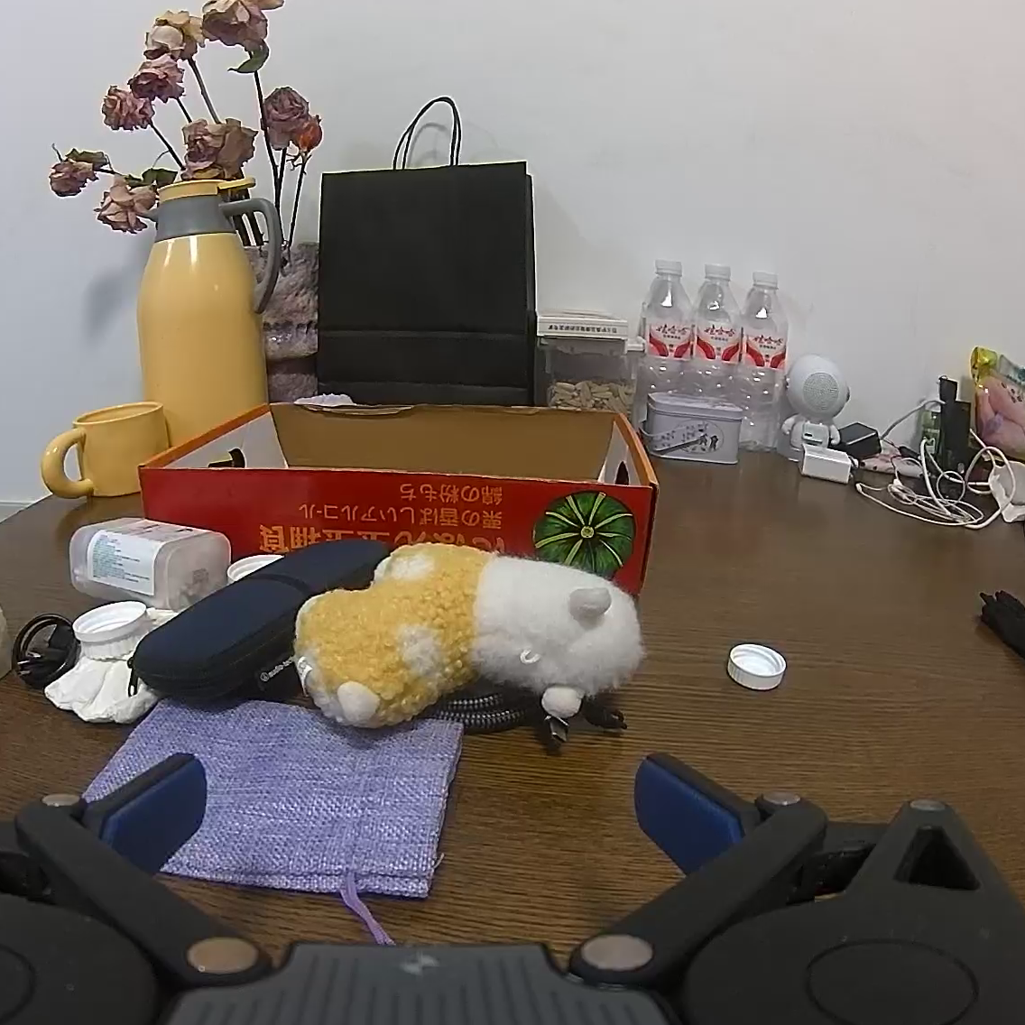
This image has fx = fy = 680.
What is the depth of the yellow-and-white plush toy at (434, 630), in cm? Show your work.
True span ≈ 12.8 cm
Edges: (293, 650), (633, 602)
Span in the image = √((633 − 293)² + (650 − 602)²) = 343 px
Distance = focal length × true span ÷ span in the image = 680 × 12.8 ÷ 343 = 25.4 cm
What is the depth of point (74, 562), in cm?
36.5
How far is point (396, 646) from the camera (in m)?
0.241
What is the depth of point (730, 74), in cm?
57.9
